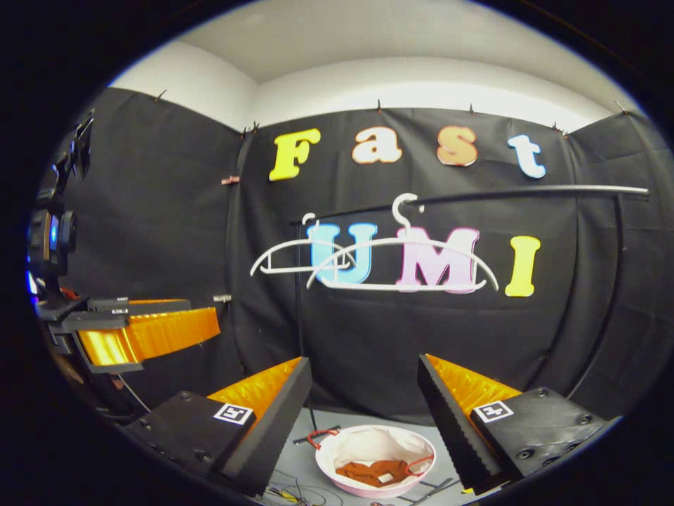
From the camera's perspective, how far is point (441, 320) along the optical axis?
0.81 meters

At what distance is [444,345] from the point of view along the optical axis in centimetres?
79.2

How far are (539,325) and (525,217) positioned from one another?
1.859 feet

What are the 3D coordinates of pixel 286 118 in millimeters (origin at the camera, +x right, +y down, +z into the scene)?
(-375, -1028, 1233)

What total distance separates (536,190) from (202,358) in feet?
4.74

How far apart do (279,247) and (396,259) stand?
1.575ft

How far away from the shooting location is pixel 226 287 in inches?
42.54

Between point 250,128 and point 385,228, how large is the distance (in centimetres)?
110.4

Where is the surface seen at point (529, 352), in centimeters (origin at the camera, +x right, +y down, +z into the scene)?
(88.1, 53.1, 65.1)

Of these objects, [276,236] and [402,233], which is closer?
[402,233]

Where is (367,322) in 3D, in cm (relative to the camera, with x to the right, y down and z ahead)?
(12.6, 33.8, 90.6)

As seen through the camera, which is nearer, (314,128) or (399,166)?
(399,166)

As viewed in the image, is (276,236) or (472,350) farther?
(276,236)

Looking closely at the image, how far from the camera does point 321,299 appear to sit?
3.203 ft

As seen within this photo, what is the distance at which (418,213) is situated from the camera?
851 millimetres

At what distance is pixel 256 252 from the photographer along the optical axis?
106.3cm

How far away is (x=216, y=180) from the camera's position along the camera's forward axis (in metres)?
1.02

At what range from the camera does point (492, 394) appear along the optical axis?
67mm

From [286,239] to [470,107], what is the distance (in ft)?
4.14

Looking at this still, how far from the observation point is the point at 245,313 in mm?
1076

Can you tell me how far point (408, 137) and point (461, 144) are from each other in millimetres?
254
